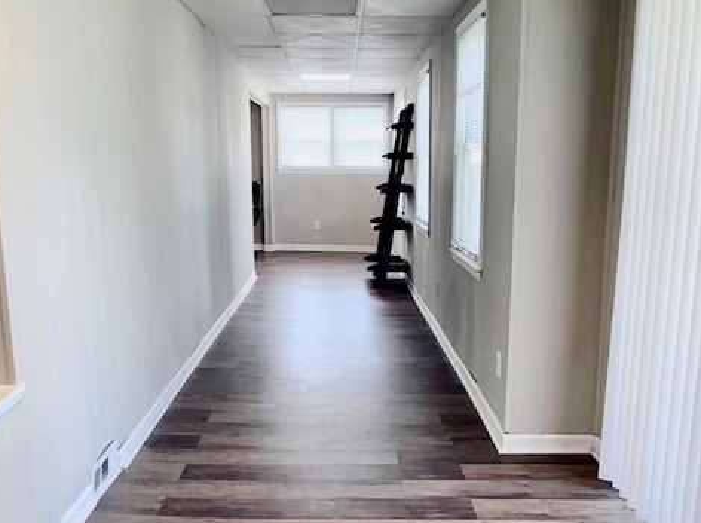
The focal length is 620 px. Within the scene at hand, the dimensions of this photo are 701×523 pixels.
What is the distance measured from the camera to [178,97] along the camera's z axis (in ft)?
11.7

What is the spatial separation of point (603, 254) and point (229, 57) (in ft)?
12.1

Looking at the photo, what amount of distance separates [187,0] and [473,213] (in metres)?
2.05

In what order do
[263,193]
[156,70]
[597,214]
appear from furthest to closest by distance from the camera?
1. [263,193]
2. [156,70]
3. [597,214]

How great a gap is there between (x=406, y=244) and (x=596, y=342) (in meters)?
4.73

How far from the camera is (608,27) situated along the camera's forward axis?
2.54 meters

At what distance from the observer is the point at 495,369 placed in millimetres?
2995

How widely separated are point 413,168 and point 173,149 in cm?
366

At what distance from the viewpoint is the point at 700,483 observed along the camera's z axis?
6.20 ft

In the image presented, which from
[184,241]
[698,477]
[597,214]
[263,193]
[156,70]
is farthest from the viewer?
[263,193]

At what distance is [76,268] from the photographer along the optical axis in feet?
7.29

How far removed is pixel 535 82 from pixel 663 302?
40.6 inches

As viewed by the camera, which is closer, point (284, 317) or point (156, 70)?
point (156, 70)

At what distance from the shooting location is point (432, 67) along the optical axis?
16.1 feet

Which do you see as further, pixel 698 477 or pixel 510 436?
pixel 510 436

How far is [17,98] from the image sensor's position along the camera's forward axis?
6.04 ft

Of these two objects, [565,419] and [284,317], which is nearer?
[565,419]

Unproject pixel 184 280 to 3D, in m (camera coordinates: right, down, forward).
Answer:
(-1.01, 0.11, 3.75)

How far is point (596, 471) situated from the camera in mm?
2650

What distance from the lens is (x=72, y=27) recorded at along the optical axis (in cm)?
219

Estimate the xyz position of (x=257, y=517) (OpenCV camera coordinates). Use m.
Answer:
(-0.35, 0.96, 2.30)

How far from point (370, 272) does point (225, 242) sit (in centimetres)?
274

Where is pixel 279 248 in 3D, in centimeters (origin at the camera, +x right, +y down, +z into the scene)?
(-106, -19, 925)
